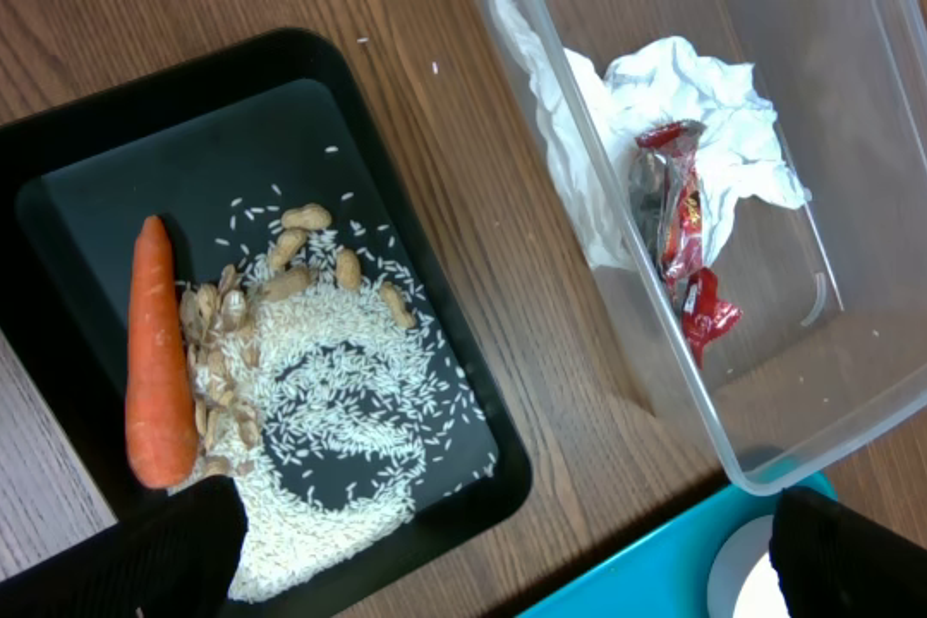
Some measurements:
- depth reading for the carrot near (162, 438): 269 mm
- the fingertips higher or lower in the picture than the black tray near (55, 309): lower
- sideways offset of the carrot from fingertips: left by 169 mm
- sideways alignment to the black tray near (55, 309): left by 227 mm
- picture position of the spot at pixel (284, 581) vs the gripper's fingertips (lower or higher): lower
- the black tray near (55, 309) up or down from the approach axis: down
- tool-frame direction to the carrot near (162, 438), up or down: down
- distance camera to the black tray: 276 mm
